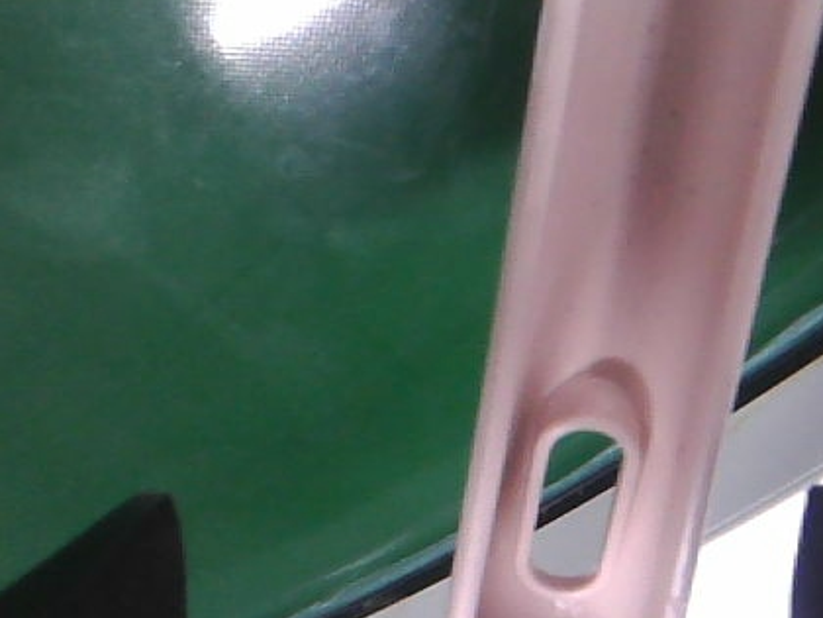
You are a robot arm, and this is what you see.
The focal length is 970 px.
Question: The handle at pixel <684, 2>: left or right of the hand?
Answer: Right

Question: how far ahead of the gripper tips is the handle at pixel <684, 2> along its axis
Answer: About 0.7 cm

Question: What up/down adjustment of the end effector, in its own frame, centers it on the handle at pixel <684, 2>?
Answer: 6.5 cm up

